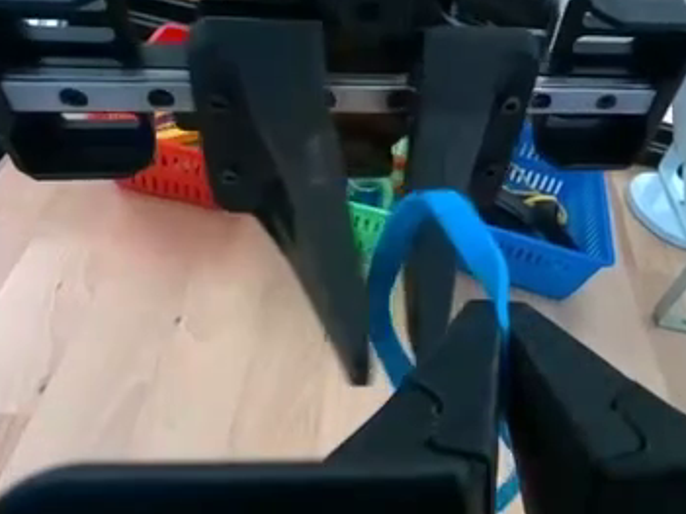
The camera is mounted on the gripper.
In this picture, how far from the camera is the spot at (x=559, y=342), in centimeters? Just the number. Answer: 8.3
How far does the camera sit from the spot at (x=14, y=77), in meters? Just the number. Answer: 0.165
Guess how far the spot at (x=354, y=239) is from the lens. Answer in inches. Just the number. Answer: 5.3
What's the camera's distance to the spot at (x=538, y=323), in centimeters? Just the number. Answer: 9.1
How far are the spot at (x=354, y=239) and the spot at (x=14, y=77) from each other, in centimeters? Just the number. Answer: 9.6
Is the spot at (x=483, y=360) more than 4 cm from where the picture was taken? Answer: yes
